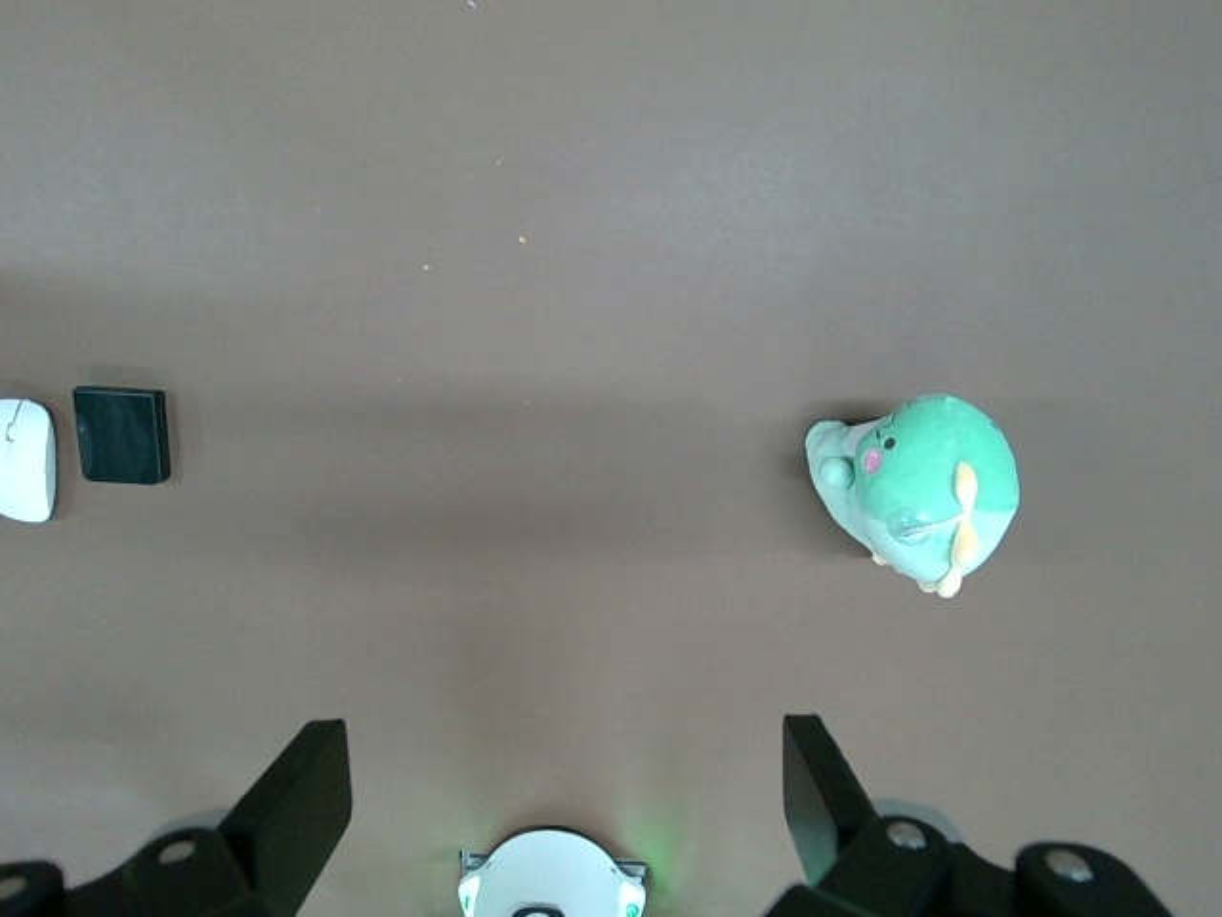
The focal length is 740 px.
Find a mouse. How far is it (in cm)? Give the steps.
Location: (23, 461)
Edge pixels: (28, 400), (28, 522)
Span in pixels = 522 - 400 = 122 px
True span ≈ 11.2 cm
Depth = focal length · true span / span in pixels = 740 · 11.2 / 122 = 67.9 cm
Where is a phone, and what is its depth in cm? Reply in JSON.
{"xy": [121, 432], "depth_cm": 64.0}
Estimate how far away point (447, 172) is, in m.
0.595
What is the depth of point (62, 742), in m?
0.740
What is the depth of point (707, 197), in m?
0.591
